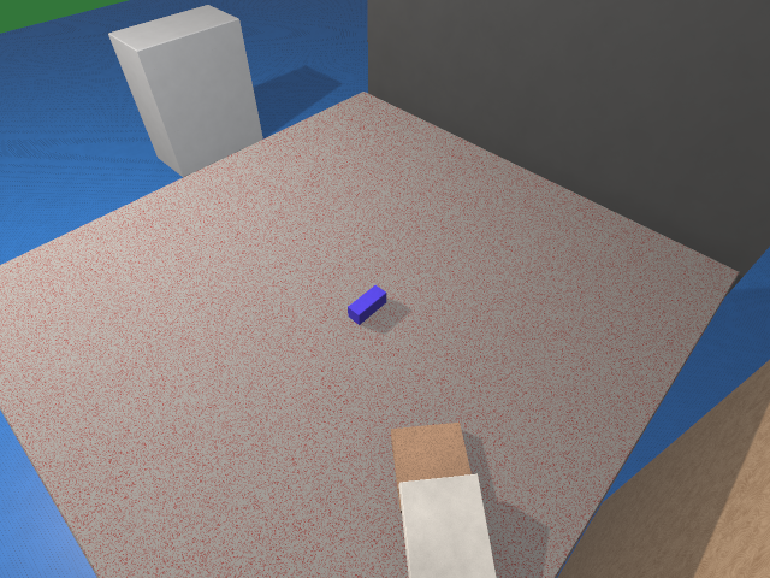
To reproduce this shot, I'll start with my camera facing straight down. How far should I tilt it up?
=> 41°
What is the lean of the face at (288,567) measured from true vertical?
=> 90°
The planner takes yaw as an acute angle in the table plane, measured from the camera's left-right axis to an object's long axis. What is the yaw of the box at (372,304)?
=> 47°
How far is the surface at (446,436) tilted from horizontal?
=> 0°
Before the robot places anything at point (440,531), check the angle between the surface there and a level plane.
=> 13°
